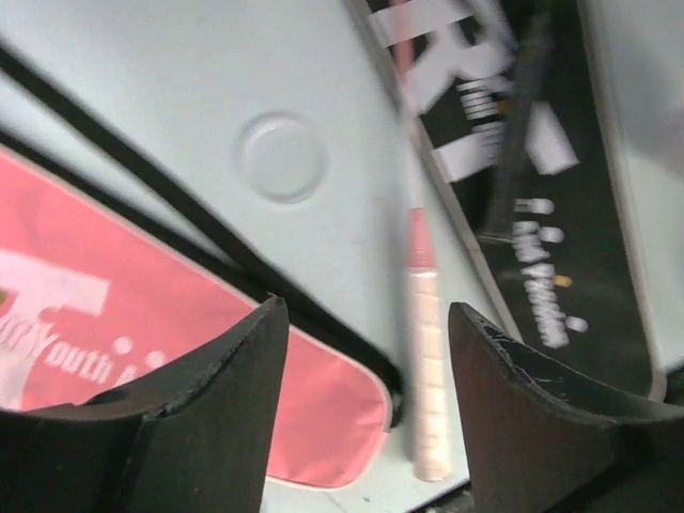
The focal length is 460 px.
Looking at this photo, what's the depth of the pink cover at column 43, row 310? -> 12.6 inches
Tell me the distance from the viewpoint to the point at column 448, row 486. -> 14.6 inches
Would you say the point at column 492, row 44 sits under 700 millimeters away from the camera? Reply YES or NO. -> YES
